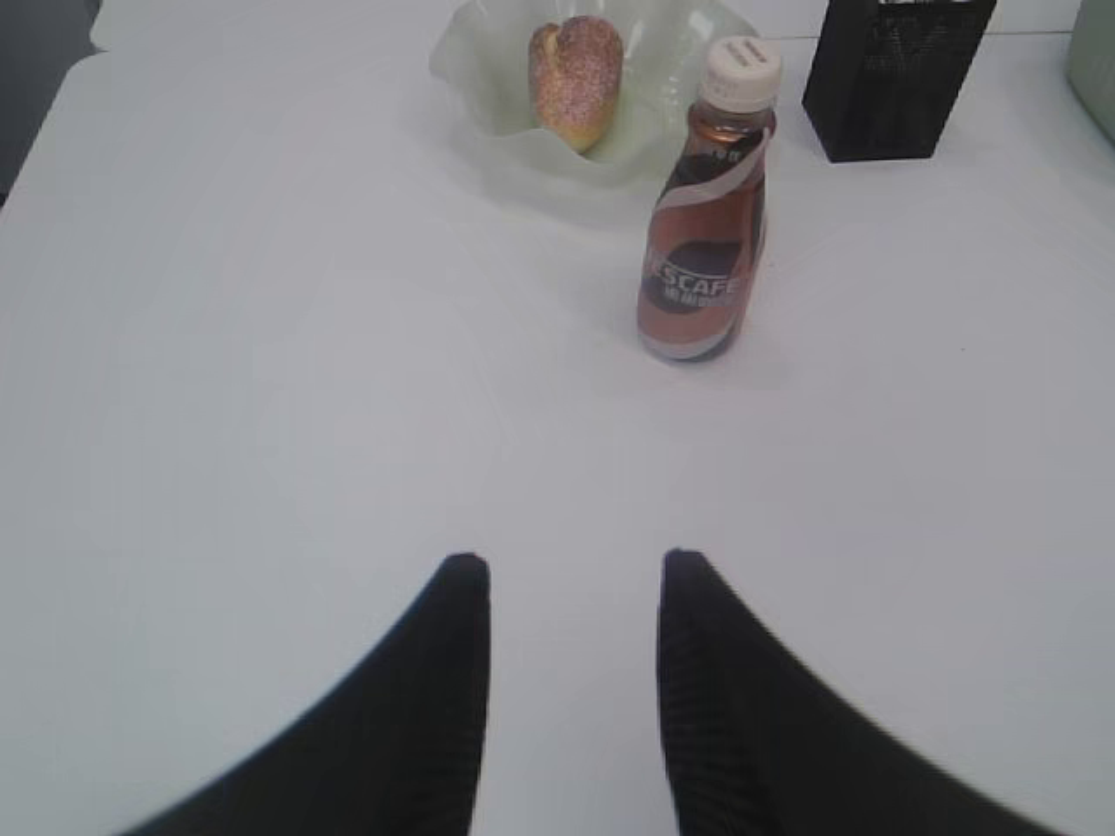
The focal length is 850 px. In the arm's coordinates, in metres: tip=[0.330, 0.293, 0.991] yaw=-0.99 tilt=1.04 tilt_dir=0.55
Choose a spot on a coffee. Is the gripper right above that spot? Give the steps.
Coffee: pixel (706, 209)
Spot straight below the gripper: below the picture
Gap right in the picture ≈ 0.071 m
Gap up in the picture ≈ 0.256 m
Picture right, in the arm's axes = (cos(yaw), sin(yaw)) = (cos(-0.99), sin(-0.99)) = (0.549, -0.836)
Picture up, in the arm's axes = (-sin(yaw), cos(yaw)) = (0.836, 0.549)
Move = gap right * picture right + gap up * picture up = 0.071 * (0.549, -0.836) + 0.256 * (0.836, 0.549) = (0.253, 0.081) m
Goal = tip + move = (0.330, 0.293) + (0.253, 0.081) = (0.583, 0.374) m
Length of the move = sqrt(0.253^2 + 0.081^2) = 0.266 m
Lined up (within 0.02 m)? 0.266 >= 0.02, so no
